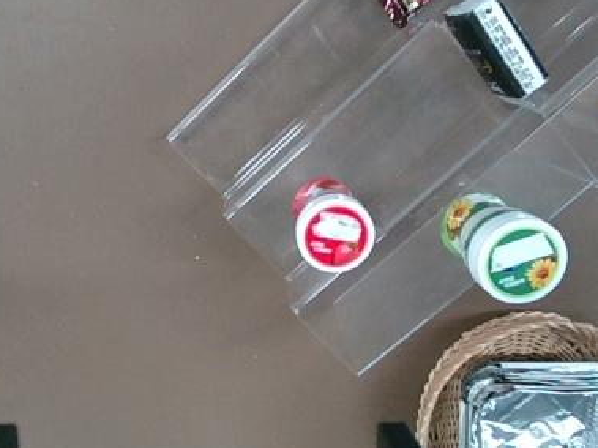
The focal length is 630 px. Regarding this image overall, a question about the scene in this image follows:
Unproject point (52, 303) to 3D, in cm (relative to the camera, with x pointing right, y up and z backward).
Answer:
(-25.2, -8.2, -62.3)

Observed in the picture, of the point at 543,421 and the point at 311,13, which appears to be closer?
the point at 311,13

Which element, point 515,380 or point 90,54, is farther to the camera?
point 515,380

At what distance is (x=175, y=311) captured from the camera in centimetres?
63.1

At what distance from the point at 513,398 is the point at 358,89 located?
329mm

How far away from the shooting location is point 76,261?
611mm

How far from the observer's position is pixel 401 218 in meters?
0.605

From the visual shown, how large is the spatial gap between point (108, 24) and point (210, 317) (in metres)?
0.301

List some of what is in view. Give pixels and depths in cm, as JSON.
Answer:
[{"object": "foil container", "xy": [546, 447], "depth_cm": 63.1}, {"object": "stepped shelf", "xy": [436, 139], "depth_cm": 60.1}]

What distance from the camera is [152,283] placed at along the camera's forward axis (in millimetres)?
622

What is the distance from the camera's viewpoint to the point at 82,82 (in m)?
0.563

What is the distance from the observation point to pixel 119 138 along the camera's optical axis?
1.903 feet

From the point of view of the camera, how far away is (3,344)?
635 mm

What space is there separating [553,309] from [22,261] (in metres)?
0.534

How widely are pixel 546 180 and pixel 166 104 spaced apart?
0.343 meters

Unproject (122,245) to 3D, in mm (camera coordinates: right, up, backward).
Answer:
(-175, -21, -609)

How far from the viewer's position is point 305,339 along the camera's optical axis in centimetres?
64.8

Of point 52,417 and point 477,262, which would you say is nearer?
point 477,262
